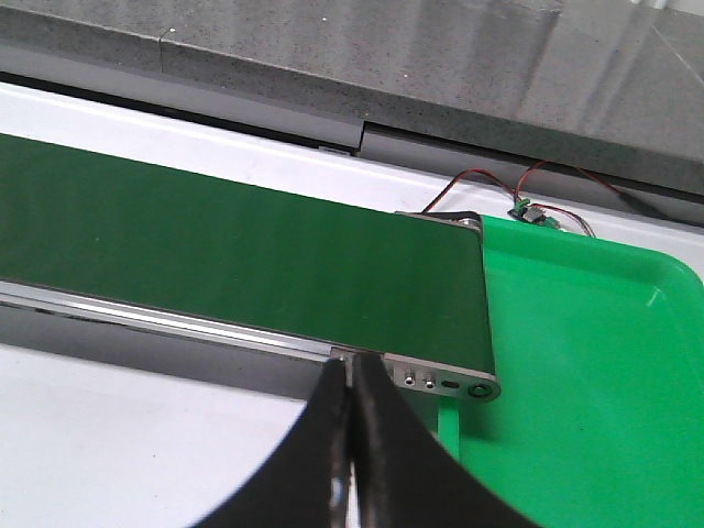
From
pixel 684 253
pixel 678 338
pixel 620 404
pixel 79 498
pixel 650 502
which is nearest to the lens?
pixel 79 498

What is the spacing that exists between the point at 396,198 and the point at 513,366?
0.749 ft

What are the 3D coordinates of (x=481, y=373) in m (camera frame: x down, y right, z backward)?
(0.078, 0.085, -0.348)

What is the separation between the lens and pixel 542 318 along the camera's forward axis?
0.49 metres

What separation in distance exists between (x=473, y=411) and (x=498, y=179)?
316 millimetres

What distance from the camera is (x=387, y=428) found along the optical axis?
8.3cm

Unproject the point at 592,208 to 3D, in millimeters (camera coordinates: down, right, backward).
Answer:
(-50, 284, -634)

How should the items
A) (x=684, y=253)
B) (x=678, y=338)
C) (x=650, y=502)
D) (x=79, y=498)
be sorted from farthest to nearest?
(x=684, y=253) → (x=678, y=338) → (x=650, y=502) → (x=79, y=498)

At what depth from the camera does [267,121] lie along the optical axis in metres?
0.62

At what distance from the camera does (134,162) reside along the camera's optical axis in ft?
1.46

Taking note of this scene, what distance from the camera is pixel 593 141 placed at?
57.2 centimetres

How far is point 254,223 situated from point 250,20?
34.1cm

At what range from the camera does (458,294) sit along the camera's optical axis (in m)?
0.40

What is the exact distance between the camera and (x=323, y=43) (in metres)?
0.63

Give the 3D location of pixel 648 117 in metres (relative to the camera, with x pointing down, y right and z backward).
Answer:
(-0.155, 0.346, -0.631)

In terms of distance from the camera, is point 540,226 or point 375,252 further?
point 540,226

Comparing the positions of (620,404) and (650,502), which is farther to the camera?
(620,404)

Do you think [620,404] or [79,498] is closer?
[79,498]

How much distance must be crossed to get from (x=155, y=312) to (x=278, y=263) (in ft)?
0.30

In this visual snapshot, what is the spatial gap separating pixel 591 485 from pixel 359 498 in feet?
1.13

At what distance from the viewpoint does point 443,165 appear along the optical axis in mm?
631

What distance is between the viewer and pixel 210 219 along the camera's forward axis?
41.3 centimetres

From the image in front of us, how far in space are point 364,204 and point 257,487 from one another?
51.3 cm
